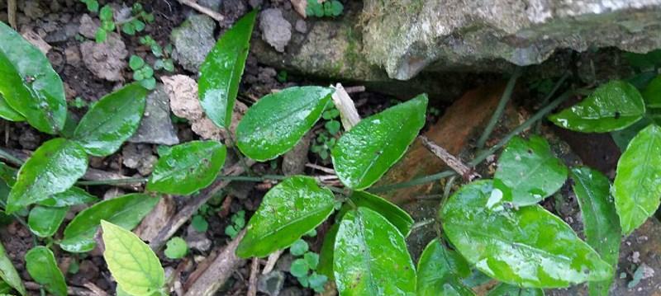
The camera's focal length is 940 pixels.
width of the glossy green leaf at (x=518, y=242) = 1.3 inches
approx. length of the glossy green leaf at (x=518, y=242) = 2.9 inches
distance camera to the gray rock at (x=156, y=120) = 17.8 inches
